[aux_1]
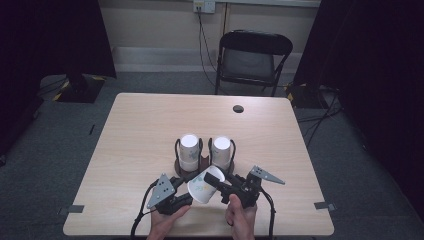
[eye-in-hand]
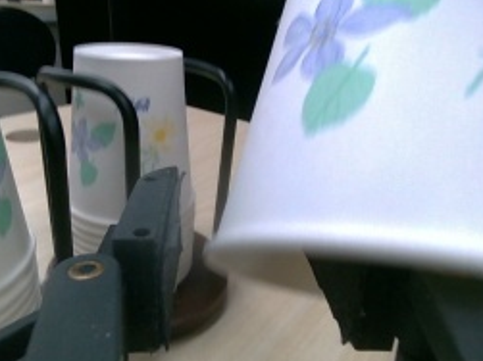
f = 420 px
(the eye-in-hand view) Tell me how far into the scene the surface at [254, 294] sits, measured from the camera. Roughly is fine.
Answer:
About 25 cm
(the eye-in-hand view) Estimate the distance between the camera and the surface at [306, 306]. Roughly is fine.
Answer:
About 25 cm
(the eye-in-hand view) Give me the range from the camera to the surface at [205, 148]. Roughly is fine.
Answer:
About 48 cm
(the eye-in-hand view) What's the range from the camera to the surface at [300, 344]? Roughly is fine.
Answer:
About 22 cm
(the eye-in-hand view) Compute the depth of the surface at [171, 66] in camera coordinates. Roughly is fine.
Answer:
About 19 cm
